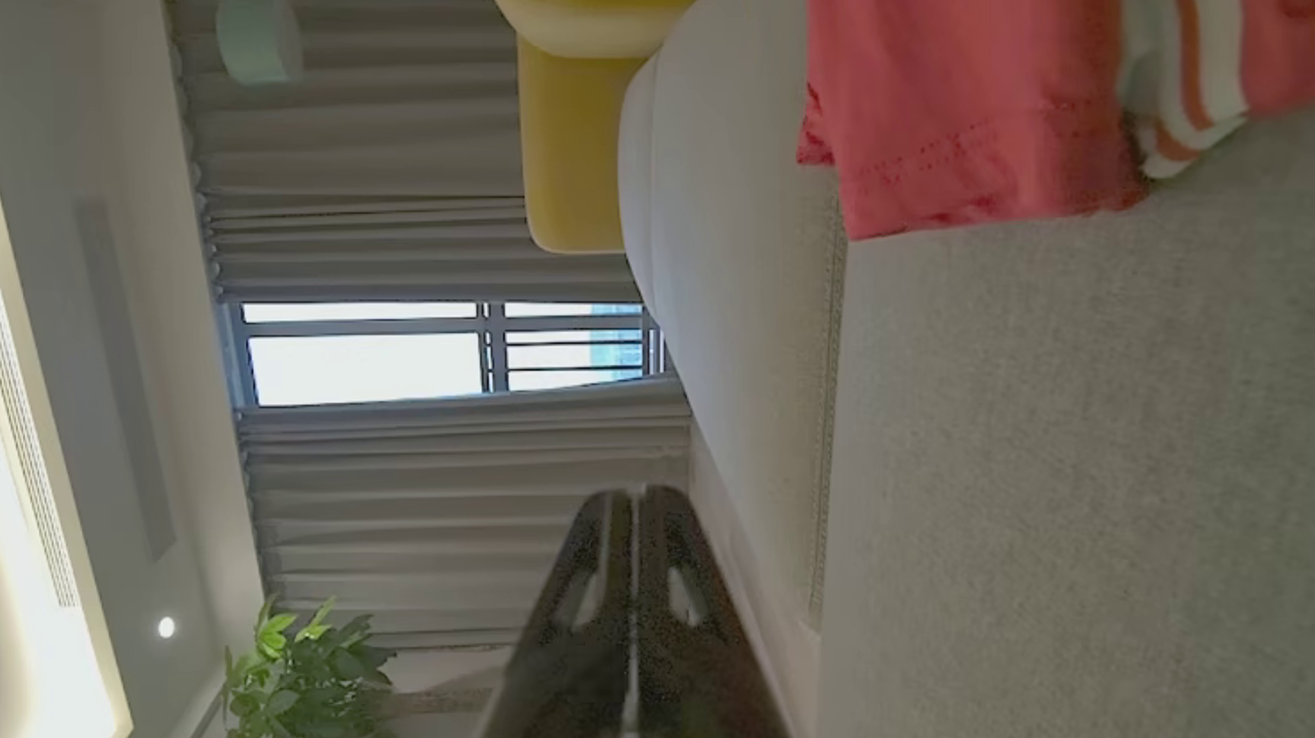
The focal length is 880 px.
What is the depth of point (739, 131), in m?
0.701
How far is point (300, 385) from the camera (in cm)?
405.9
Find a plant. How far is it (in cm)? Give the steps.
Location: (304, 697)
Edges: (226, 719), (379, 707)
Size in the image = sqrt((379 - 226)^2 + (719 - 707)^2) = 153 px
True size: about 57.8 cm
Depth = focal length * true size / size in the image = 880 * 57.8 / 153 = 332.4 cm
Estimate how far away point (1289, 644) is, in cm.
14.0
